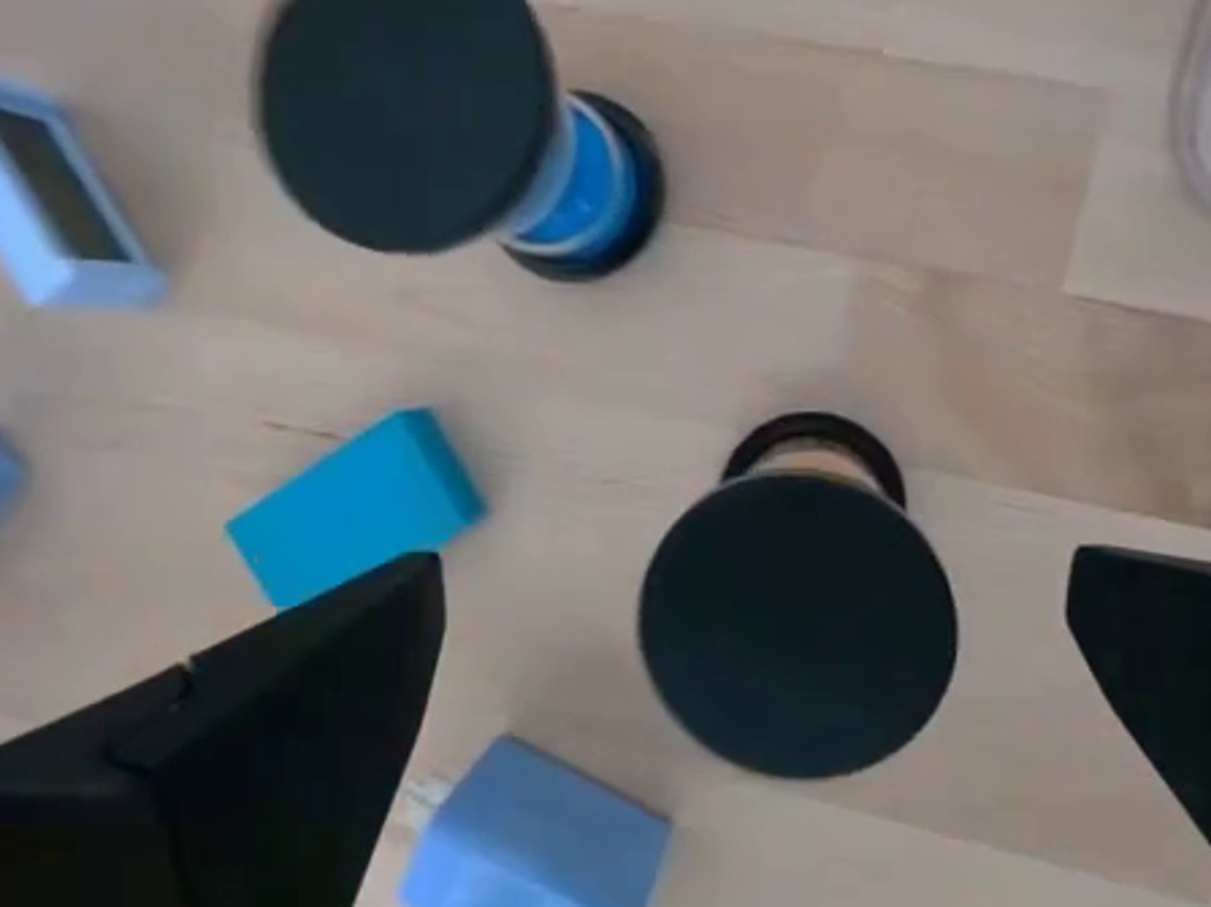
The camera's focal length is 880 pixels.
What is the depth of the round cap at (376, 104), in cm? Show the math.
Actual span ≈ 4.5 cm
Endpoints: (258, 104), (554, 104)
Span in the image = 554 - 258 = 296 px
Distance = focal length · actual span / span in the image = 880 · 4.5 / 296 = 13.4 cm
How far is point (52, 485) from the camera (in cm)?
26.2
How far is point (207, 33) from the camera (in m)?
0.237
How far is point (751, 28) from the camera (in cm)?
21.2
